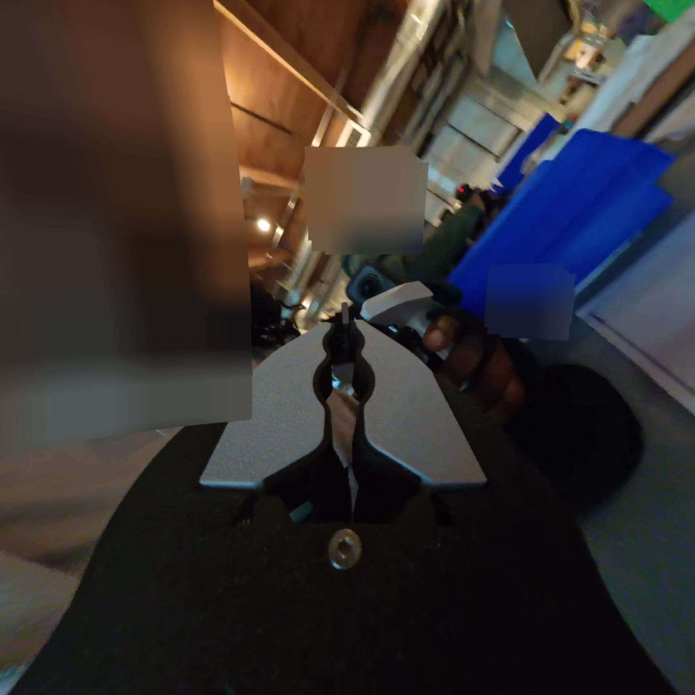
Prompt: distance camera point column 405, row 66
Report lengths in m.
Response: 3.677 meters

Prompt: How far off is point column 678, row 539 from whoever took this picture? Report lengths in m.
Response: 0.115 meters

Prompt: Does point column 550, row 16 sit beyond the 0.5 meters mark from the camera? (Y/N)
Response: Y

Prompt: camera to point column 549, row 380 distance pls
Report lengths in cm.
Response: 22.8 centimeters

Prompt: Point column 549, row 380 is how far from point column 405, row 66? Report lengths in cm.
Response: 499.4 centimeters

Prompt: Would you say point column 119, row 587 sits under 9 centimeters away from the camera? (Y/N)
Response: Y

